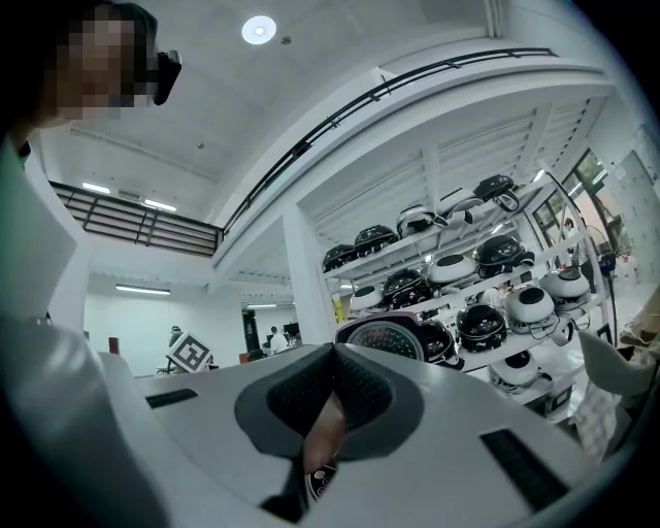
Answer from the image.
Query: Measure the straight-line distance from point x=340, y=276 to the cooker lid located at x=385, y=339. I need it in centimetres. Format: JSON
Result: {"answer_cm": 102}
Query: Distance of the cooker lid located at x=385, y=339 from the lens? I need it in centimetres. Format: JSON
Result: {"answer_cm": 41}
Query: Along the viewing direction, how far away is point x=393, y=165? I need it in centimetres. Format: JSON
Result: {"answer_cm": 154}
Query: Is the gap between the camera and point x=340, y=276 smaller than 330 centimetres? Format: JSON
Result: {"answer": true}
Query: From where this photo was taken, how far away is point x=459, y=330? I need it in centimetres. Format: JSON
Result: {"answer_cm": 89}
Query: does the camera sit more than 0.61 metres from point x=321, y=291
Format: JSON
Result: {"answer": true}
